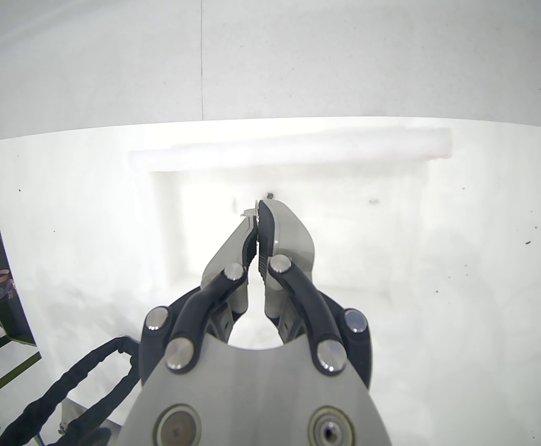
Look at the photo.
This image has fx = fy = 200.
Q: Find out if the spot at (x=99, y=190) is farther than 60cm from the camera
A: nope
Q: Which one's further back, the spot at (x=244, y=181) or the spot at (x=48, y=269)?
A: the spot at (x=48, y=269)
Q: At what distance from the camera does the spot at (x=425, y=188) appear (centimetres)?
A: 16.6cm
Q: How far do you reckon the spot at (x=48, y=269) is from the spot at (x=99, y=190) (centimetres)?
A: 20.8cm
